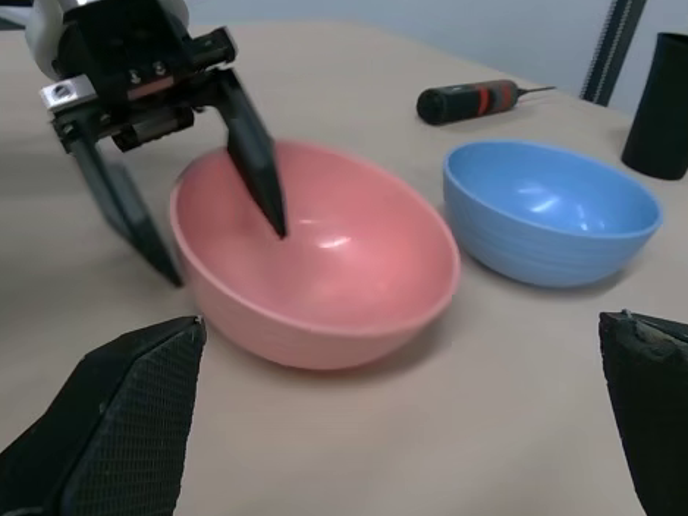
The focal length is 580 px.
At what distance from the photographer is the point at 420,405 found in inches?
10.13

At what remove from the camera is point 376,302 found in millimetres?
303

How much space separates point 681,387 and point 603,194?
0.347 metres

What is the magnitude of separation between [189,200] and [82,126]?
2.12 inches

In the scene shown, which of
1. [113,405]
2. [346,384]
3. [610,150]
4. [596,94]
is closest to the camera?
[113,405]

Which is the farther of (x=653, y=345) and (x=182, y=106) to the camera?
(x=182, y=106)

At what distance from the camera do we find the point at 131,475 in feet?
0.228

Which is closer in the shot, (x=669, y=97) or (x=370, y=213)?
(x=370, y=213)

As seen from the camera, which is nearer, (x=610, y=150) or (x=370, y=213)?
(x=370, y=213)

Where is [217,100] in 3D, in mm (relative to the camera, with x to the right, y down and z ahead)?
(-59, -74, 273)

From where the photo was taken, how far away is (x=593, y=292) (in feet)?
1.172

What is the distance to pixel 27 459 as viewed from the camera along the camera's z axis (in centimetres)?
6.0

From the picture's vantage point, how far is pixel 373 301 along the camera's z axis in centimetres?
30.3

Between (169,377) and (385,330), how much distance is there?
0.151 metres

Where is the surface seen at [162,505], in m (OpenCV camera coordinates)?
(-0.025, 0.035, 0.080)

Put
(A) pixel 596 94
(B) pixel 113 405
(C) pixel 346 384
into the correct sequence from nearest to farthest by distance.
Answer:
(B) pixel 113 405, (C) pixel 346 384, (A) pixel 596 94

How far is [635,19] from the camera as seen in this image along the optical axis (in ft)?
2.822

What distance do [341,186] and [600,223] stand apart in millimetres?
184

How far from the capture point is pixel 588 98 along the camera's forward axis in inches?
36.07

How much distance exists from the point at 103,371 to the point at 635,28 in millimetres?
989

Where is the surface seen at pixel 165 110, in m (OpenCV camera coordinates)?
(-0.083, -0.069, 0.271)

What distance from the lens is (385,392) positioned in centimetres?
26.1

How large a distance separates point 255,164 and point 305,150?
5.6 centimetres
